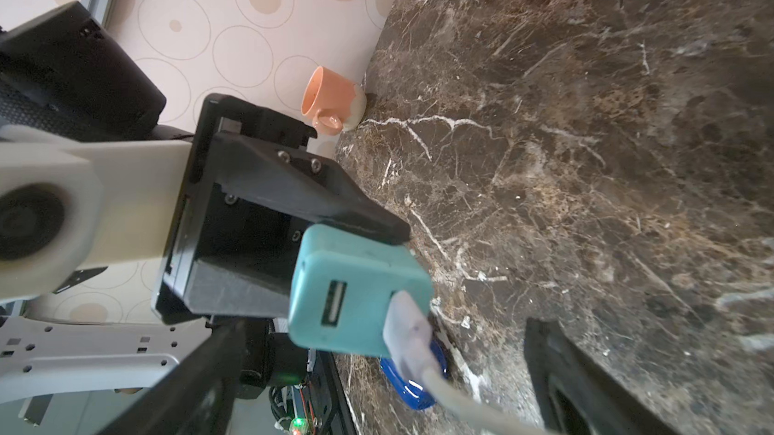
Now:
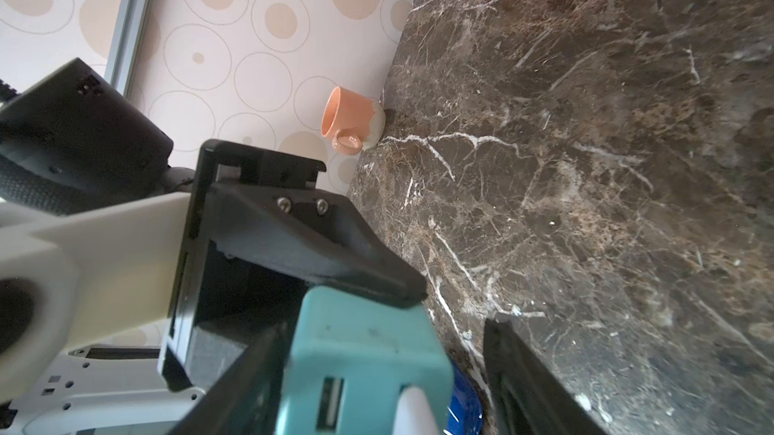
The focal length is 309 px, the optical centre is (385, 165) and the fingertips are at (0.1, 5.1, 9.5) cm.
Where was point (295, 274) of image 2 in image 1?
[295, 214]
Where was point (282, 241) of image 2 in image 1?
[285, 185]
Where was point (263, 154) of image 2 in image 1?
[264, 112]
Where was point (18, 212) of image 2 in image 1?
[37, 134]
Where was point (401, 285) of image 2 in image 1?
[389, 225]
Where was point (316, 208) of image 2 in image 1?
[311, 166]
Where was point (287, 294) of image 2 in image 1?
[277, 245]
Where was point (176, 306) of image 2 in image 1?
[174, 245]
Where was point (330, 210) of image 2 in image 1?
[323, 169]
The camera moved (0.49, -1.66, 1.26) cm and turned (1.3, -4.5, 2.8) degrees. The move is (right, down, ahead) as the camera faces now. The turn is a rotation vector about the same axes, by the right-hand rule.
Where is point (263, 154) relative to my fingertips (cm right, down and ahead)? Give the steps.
Match in image 1: (264, 112)
Lens distortion: small, but non-square pixels can throw off triangulation
Depth by eye ~ 14.7 cm
Right of the camera = (x - centre x) * depth / focal length = (263 - 385) * 14.7 / 309 = -5.8 cm
Down from the camera = (y - centre y) * depth / focal length = (154 - 165) * 14.7 / 309 = -0.5 cm
Offset = (right, down, depth) - fingertips = (-5.8, -0.5, 14.7) - (0.1, 5.1, 9.5) = (-5.9, -5.6, 5.2) cm
Between the fingers? no
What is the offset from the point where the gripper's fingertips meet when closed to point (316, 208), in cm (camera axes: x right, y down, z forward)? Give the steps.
Match in image 1: (311, 166)
Lens distortion: small, but non-square pixels can throw off triangulation
Depth by eye ~ 14.2 cm
Right of the camera ~ -3.2 cm
Down from the camera ~ 1.8 cm
Offset = (right, down, depth) - fingertips = (-3.2, 1.8, 14.2) - (0.1, 5.1, 9.5) = (-3.3, -3.3, 4.7) cm
Between the fingers? no
